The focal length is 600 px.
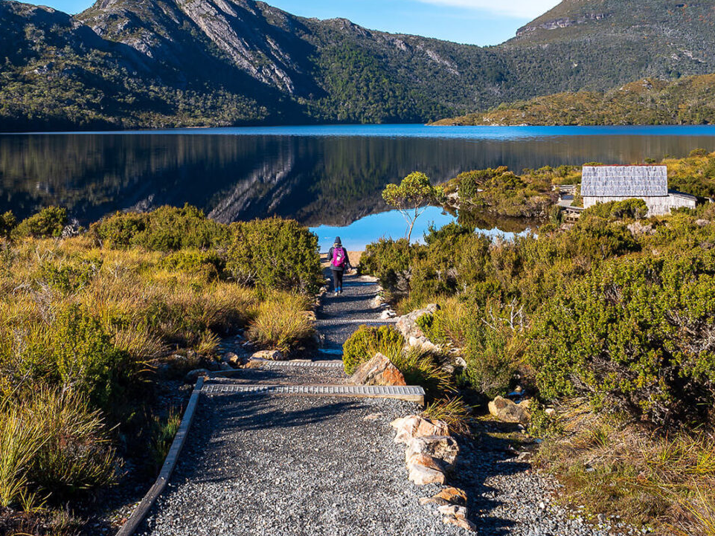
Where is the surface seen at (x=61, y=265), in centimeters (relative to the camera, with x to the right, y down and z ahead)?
(-577, -11, 1237)

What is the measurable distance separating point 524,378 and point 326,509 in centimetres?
465

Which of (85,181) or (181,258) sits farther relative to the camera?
(85,181)

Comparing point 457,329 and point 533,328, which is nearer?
point 533,328

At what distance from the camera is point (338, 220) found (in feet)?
133

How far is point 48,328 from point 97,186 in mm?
49220

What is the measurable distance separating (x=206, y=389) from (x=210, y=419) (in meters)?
0.88

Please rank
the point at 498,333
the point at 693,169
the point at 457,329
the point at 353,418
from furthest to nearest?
the point at 693,169 → the point at 457,329 → the point at 498,333 → the point at 353,418

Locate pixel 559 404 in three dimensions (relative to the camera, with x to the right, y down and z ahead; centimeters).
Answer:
(226, 150, 671)

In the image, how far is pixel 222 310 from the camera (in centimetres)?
1232

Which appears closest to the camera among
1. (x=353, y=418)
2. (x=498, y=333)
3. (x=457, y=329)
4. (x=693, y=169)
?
(x=353, y=418)

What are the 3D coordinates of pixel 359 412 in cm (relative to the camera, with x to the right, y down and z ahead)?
(5, 162, 711)

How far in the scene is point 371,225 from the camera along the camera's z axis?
128 feet

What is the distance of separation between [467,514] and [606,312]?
2.16 meters

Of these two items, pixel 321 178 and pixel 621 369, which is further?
pixel 321 178

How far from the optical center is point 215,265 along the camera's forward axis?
1771 cm

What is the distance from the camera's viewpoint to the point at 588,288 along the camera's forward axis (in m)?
5.90

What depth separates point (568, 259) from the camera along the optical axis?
43.7 ft

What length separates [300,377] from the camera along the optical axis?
9016 mm

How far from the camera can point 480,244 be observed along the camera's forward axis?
16652mm

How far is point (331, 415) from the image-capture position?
23.1ft

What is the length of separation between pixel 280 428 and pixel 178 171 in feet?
203

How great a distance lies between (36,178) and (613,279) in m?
60.7
